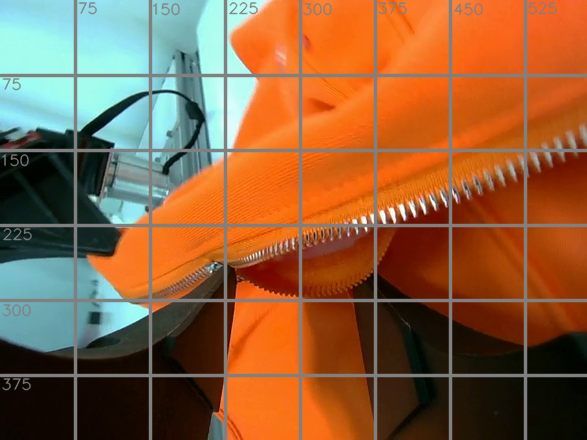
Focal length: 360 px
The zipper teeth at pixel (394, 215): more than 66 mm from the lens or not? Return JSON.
{"answer": true}
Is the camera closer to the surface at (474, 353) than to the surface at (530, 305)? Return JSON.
{"answer": true}
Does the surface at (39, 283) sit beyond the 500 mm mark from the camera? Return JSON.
{"answer": true}
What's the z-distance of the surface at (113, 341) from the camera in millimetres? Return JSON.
{"answer_mm": 76}
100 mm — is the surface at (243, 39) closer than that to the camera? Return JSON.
{"answer": false}
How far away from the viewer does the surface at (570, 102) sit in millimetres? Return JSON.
{"answer_mm": 83}
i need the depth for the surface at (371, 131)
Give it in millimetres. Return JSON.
{"answer_mm": 100}
